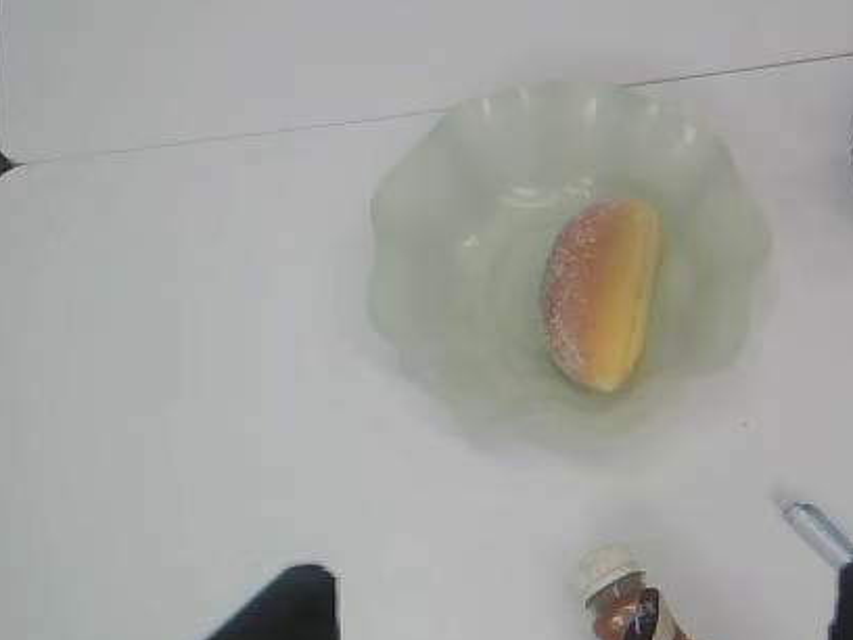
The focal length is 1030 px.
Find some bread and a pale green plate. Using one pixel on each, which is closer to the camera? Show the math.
Bread: at (601, 268), depth: about 54.2 cm
Pale green plate: at (471, 210), depth: about 60.9 cm
Compare the depths: 54.2 < 60.9
Closer to the camera: bread
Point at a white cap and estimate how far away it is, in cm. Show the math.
Pixel: (607, 565)
Opposite edges: (579, 582), (629, 552)
Apparent size = sqrt((629 - 579)^2 + (582 - 552)^2) = 58 px
Actual size: about 2.9 cm
Depth = focal length * actual size / apparent size = 1030 * 2.9 / 58 = 51.5 cm
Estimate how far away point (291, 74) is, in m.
0.672
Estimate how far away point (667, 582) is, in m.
0.537
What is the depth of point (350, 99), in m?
0.664
